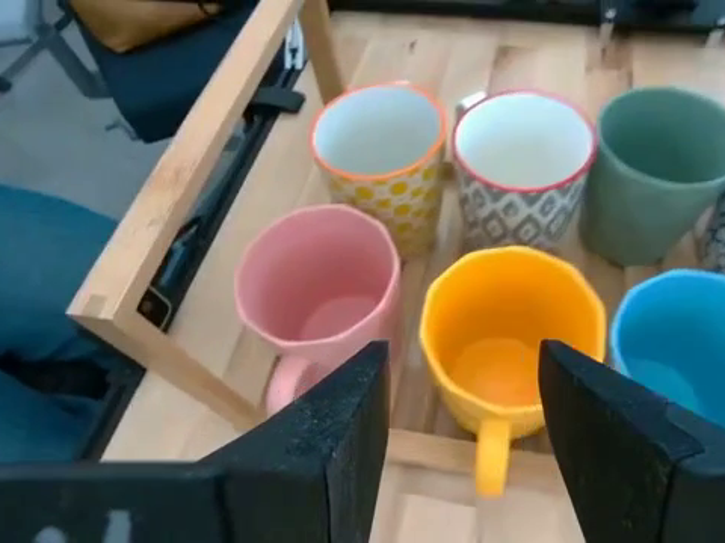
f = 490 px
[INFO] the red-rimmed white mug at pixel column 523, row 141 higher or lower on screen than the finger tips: higher
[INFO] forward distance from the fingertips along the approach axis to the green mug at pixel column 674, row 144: 25.4 cm
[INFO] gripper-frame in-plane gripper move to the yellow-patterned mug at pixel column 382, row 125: left 3.7 cm; up 3.4 cm
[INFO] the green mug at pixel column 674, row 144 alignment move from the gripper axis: right 16.5 cm; up 2.2 cm
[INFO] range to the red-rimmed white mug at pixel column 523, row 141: 30.8 cm
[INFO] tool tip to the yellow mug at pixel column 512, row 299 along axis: 16.7 cm
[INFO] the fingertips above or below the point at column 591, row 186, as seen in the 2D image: below
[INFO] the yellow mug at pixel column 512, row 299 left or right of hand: right
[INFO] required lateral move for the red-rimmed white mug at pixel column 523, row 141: right
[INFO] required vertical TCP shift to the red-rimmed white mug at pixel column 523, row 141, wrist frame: up 2.7 cm
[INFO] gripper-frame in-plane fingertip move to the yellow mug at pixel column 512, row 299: right 4.2 cm; down 5.8 cm
